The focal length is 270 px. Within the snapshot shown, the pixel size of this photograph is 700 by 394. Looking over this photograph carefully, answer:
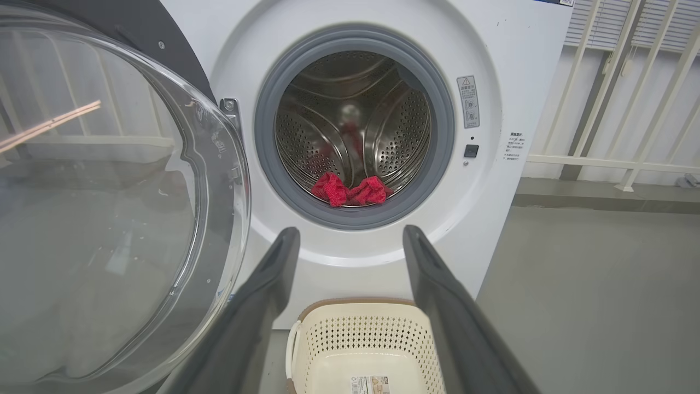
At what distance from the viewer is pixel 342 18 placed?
1.213 ft

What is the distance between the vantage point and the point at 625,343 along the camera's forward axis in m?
0.663

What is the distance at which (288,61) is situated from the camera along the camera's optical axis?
0.391 metres

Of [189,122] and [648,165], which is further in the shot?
[648,165]

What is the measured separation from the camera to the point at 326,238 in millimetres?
541

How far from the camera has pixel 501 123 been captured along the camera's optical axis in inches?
16.77

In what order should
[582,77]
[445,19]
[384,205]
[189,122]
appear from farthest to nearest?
[582,77], [384,205], [445,19], [189,122]

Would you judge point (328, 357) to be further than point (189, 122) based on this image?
Yes

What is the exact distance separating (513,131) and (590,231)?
1.166 meters

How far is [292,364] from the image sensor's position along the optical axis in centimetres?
45.3

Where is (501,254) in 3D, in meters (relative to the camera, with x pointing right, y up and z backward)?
(0.572, -0.158, -1.002)

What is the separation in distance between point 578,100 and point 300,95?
154.0 centimetres

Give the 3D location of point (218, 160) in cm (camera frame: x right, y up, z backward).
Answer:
(-15.4, 6.0, -30.6)

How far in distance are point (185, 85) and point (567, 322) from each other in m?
1.001

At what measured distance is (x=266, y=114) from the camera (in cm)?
42.6

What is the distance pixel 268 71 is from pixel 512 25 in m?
0.360

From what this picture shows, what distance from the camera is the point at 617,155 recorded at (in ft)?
4.760

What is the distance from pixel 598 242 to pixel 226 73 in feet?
4.904

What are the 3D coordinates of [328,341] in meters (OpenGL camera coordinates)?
(-0.052, -0.295, -0.608)

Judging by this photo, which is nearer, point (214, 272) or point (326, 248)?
point (214, 272)

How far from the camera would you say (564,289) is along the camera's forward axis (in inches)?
33.35

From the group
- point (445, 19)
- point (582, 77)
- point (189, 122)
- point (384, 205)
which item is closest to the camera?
point (189, 122)

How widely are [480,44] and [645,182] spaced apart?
6.329 ft
